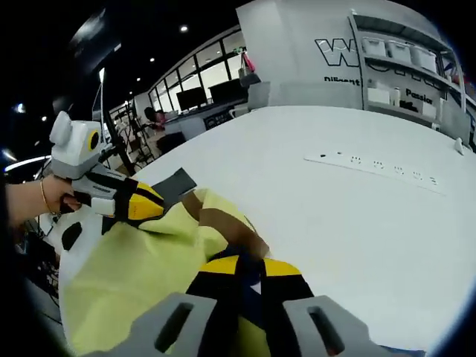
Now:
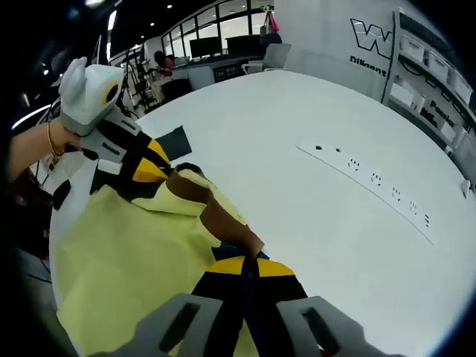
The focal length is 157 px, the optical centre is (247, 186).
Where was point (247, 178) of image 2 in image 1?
[269, 190]
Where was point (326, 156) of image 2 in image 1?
[329, 159]
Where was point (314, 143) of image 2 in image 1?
[319, 153]
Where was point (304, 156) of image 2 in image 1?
[309, 164]
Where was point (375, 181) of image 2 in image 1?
[378, 166]
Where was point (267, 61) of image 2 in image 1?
[251, 102]
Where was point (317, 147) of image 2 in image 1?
[321, 155]
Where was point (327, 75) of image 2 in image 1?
[309, 100]
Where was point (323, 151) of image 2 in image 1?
[326, 157]
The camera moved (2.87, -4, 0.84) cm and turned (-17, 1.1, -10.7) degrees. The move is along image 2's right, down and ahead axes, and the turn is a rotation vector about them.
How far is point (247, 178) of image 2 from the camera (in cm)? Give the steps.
Match in image 1: (269, 190)
Lens distortion: small
Without the rotation = (269, 190) rotated by (17, -1.1, 10.7) degrees = (270, 147)
Shift in y = 147 − 178 = -31 px
Pixels from centre = 147 − 186 = -39 px
Depth = (focal length × move down − pixels from centre × move ahead) ÷ shift = (157 × (-4) − (-39) × 0.84) ÷ (-31) = (-628 − (-32.76)) ÷ (-31) = -595.24 ÷ (-31) = 19.2 cm
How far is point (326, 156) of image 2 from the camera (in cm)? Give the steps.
Match in image 1: (329, 159)
Lens distortion: too large to triangulate
Depth by eye ≈ 20.6 cm
